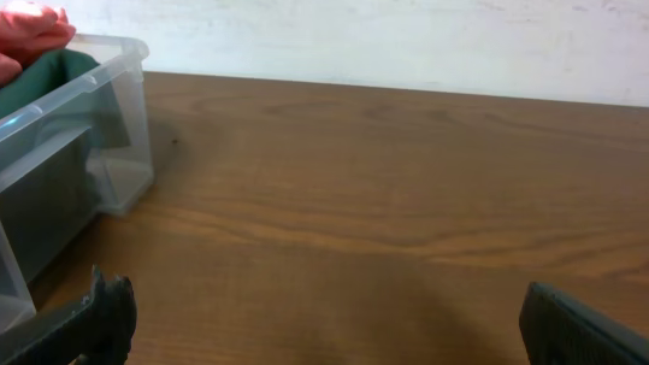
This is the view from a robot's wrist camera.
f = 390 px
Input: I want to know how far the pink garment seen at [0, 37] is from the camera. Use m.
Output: About 0.277 m from the camera.
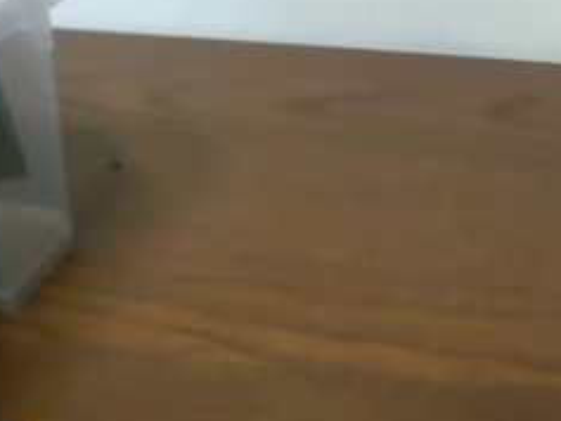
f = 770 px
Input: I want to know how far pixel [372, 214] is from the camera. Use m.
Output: About 0.431 m from the camera.
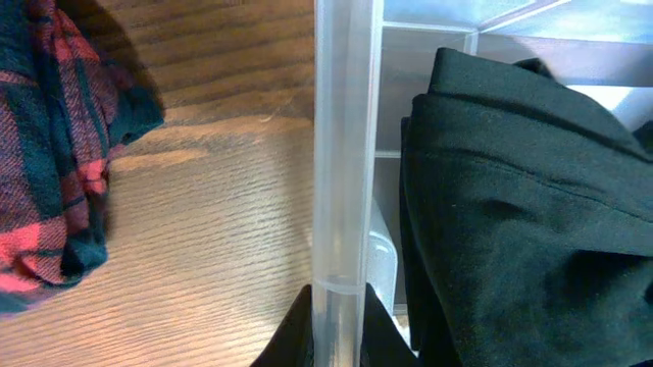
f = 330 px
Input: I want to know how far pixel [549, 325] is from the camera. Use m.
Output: About 0.185 m from the camera.
